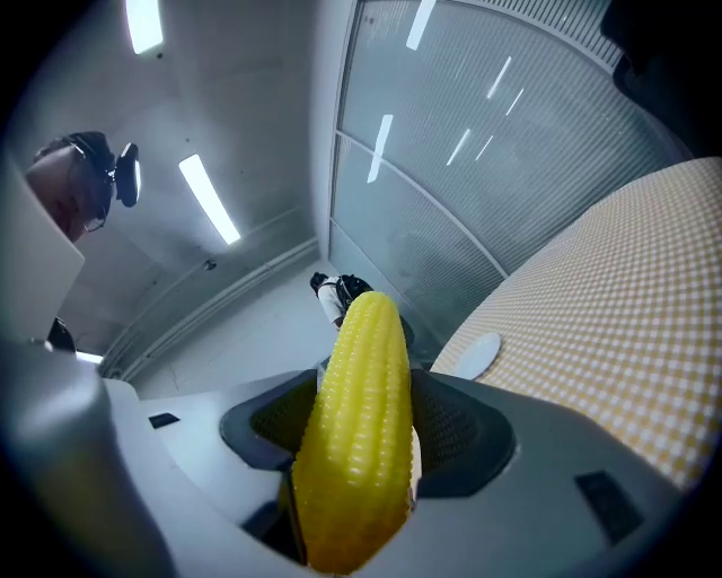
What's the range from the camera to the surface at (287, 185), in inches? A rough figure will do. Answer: Approximately 101 in.
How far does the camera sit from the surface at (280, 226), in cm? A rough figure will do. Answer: Close to 278 cm.
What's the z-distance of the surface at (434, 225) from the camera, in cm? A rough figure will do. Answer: Around 108 cm.
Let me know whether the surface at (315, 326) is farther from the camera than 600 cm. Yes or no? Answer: no
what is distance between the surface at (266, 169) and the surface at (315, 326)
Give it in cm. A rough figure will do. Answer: About 266 cm.
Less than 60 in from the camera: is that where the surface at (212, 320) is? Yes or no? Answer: no
